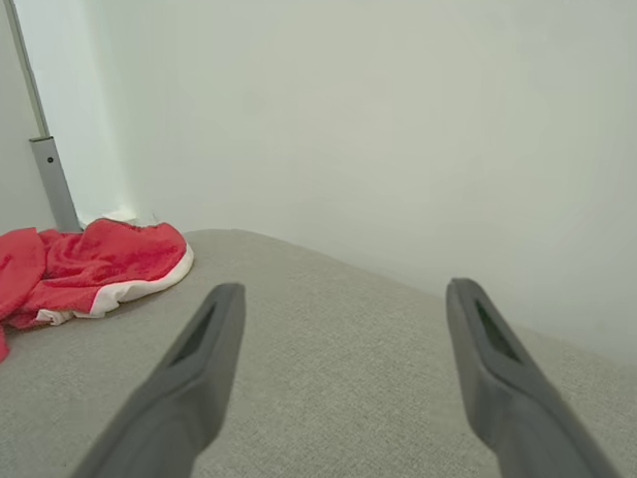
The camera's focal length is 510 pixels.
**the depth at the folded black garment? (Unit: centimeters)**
not found

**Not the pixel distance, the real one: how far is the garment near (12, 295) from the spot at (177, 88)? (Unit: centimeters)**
roughly 60.0 centimeters

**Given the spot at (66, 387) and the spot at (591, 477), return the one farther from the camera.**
the spot at (66, 387)

